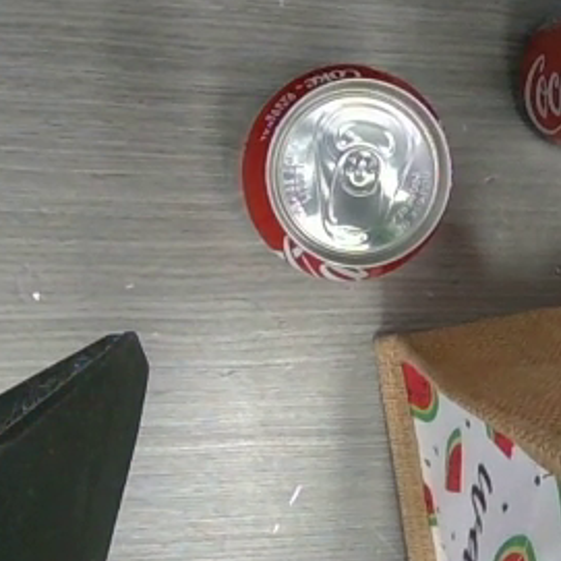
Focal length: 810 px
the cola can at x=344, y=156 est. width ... 0.060 meters
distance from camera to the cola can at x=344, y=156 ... 0.230 meters
